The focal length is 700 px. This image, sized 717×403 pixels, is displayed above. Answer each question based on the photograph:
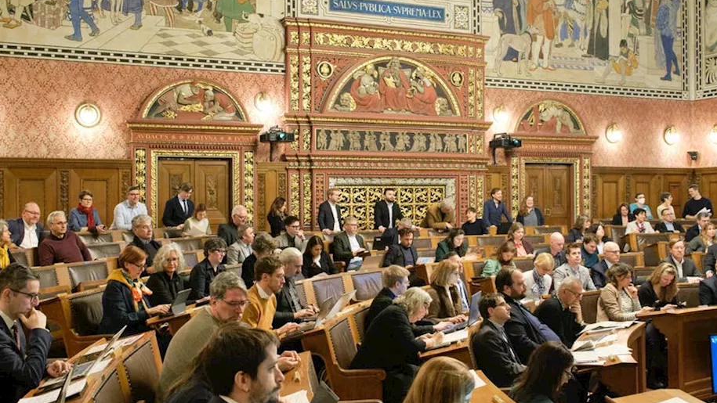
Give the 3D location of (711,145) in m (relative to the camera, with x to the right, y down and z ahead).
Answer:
(8.93, -1.43, 18.20)

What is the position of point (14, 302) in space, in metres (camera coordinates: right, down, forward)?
(-1.96, 0.57, 3.89)

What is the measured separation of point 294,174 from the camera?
14.1 m

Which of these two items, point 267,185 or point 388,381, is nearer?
point 388,381

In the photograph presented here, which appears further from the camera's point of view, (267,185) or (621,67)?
(621,67)

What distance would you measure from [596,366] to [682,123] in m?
15.1

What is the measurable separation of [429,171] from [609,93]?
5644 mm

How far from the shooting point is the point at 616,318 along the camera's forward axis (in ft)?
23.8

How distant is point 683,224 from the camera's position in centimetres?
1485

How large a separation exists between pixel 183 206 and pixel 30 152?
2.98 meters

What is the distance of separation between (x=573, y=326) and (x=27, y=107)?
10.0 m

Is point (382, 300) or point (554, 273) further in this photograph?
point (554, 273)

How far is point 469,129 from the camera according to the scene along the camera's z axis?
15766 millimetres

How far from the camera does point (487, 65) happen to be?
53.3ft

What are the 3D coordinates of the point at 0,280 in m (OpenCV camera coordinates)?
(-2.06, 0.46, 3.95)

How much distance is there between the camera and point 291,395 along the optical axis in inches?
156

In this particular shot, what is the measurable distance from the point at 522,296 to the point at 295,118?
8732mm

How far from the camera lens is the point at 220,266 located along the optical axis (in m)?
7.49

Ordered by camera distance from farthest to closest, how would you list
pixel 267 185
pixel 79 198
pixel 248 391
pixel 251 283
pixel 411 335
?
1. pixel 267 185
2. pixel 79 198
3. pixel 251 283
4. pixel 411 335
5. pixel 248 391

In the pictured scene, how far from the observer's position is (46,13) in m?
12.3

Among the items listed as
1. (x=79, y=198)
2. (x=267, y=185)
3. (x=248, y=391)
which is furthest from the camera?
(x=267, y=185)

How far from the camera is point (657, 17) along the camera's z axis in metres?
18.1

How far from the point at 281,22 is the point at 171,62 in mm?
2424
